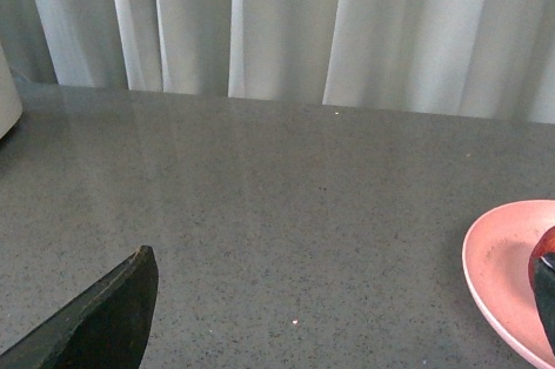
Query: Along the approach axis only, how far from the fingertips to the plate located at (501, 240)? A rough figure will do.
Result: 286 millimeters.
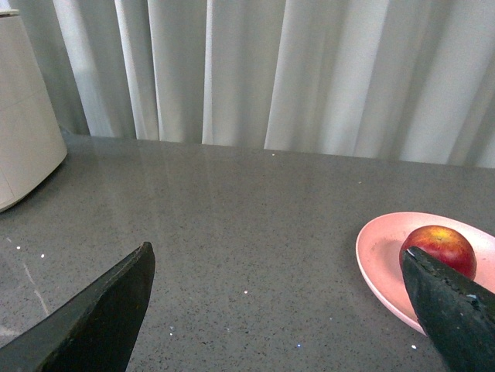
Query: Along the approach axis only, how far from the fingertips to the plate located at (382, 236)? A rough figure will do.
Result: 289 millimeters.
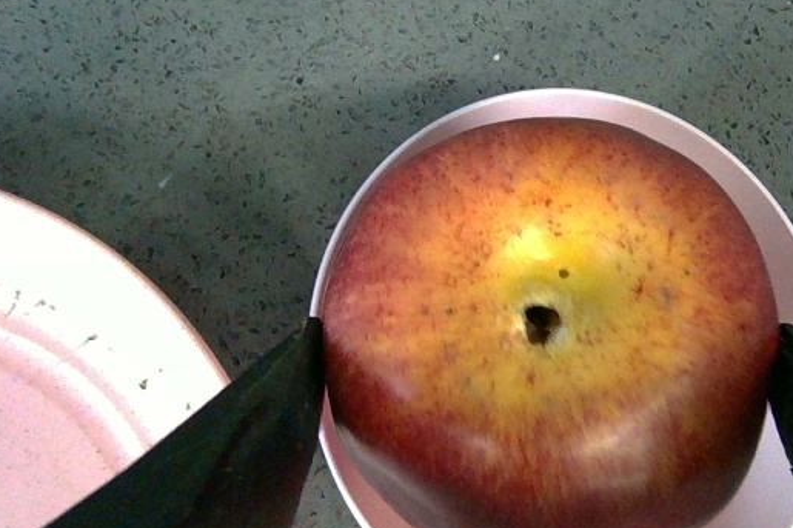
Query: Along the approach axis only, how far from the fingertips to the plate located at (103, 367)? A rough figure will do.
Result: 36 millimeters.
